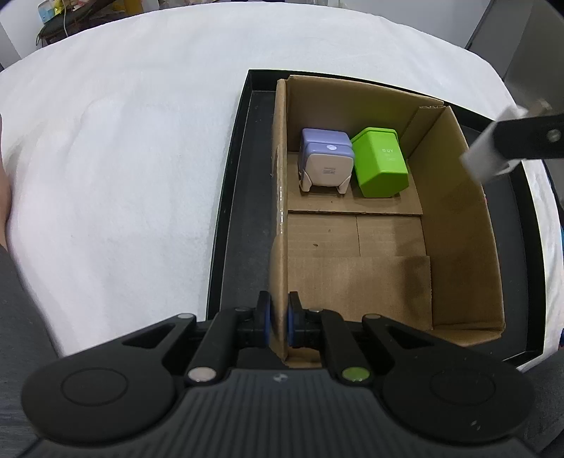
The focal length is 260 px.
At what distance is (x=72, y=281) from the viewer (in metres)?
0.229

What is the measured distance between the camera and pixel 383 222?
249 mm

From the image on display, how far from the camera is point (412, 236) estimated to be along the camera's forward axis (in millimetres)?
245

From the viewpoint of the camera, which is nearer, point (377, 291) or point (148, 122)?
point (377, 291)

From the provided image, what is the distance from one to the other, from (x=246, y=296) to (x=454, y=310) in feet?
0.613

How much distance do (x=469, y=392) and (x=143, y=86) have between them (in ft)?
1.560

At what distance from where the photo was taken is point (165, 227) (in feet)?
0.812

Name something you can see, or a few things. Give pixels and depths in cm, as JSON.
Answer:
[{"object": "box", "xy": [280, 211], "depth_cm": 14.2}]

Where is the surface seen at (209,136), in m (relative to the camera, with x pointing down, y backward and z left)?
(-0.119, -0.285, 0.082)

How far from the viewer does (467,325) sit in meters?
0.163

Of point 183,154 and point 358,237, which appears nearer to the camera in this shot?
point 358,237

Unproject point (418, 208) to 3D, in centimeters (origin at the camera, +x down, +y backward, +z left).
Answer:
(-3.0, -24.8, -14.6)

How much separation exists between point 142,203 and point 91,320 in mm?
141

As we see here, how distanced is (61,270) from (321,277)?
29.9cm

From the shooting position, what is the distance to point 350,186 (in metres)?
0.253

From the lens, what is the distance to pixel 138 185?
263 mm

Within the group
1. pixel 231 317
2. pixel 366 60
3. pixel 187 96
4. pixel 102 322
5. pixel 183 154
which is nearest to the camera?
pixel 231 317

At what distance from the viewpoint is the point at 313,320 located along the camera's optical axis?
10.2cm
